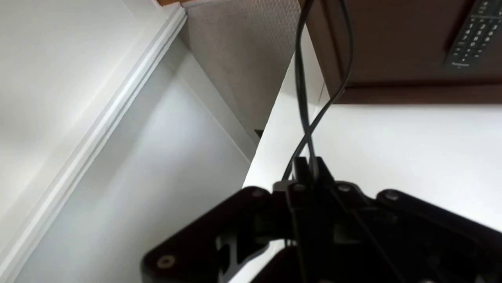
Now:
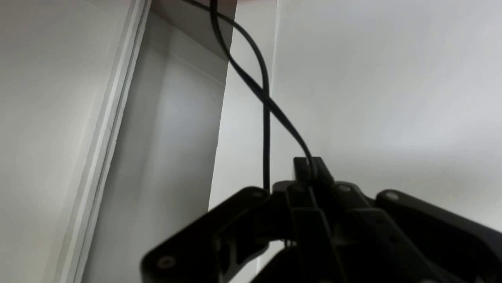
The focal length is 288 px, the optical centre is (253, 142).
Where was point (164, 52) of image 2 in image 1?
[172, 70]
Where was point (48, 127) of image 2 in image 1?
[46, 105]
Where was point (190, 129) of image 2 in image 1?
[169, 146]
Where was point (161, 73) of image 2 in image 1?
[163, 88]
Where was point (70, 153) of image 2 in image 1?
[56, 137]
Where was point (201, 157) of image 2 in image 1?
[169, 176]
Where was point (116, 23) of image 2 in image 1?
[143, 32]
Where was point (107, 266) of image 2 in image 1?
[45, 258]
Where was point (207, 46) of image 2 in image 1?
[210, 77]
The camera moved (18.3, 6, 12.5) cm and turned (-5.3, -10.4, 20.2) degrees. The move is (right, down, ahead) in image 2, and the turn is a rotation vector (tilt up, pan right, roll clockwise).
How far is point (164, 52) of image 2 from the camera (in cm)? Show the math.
In image 1: (172, 70)
Lens distortion: small
Without the rotation = (172, 70) rotated by (5.3, 10.4, -20.2) degrees = (200, 68)
Disparity in x = 200 - 164 = 36 px
Pixels from centre = 200 - 253 = -53 px
Depth = (focal length · move right - pixels from centre · move ahead) / disparity = (288 · 18.3 - (-53) · 12.5) / 36 = (5270.4 - (-662.5)) / 36 = 5932.9 / 36 = 164.8 cm
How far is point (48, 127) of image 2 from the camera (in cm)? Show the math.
In image 1: (46, 105)
Lens distortion: small
Without the rotation = (46, 105) rotated by (5.3, 10.4, -20.2) degrees = (111, 142)
Disparity in x = 111 - 48 = 63 px
Pixels from centre = 111 - 253 = -142 px
Depth = (focal length · move right - pixels from centre · move ahead) / disparity = (288 · 18.3 - (-142) · 12.5) / 63 = (5270.4 - (-1775)) / 63 = 7045.4 / 63 = 111.8 cm
